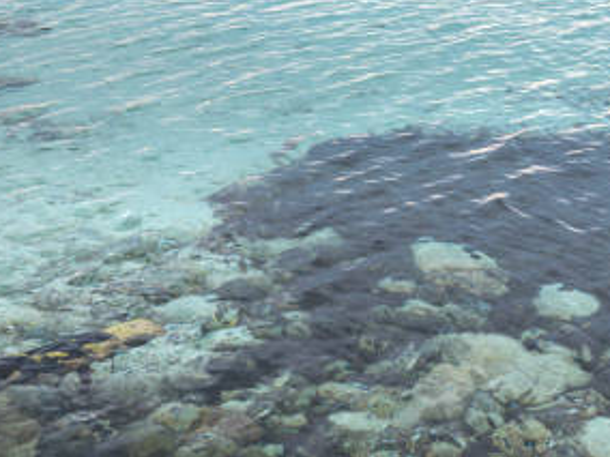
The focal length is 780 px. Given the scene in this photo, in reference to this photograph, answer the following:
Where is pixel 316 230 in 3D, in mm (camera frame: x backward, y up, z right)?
(-9681, -16, 163)

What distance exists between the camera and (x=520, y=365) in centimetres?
710

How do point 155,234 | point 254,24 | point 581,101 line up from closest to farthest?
point 155,234, point 581,101, point 254,24

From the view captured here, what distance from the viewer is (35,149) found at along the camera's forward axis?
1244cm

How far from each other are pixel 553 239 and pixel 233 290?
371cm

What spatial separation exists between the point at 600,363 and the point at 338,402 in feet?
7.92

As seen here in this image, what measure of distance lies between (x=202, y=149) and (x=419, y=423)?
22.1 feet

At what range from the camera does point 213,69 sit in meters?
15.4

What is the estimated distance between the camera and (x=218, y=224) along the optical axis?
10107 mm

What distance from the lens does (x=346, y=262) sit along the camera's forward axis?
8.95 metres

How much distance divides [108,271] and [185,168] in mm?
2741

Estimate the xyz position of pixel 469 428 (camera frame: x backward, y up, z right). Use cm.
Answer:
(-649, -164, 136)

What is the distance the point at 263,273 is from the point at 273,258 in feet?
1.16

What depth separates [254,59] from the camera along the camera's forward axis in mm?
15869

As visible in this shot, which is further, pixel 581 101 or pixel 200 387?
pixel 581 101

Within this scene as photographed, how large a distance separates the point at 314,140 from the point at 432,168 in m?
2.08

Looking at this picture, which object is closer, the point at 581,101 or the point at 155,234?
the point at 155,234

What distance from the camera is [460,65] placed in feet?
49.0

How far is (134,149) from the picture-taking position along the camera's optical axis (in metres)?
12.3

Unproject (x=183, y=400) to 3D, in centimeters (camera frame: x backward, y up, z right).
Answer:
(-715, -144, -99)

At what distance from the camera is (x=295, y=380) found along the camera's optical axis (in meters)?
7.24

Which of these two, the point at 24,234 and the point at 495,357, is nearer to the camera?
the point at 495,357

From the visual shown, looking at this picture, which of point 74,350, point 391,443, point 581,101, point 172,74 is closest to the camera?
point 391,443
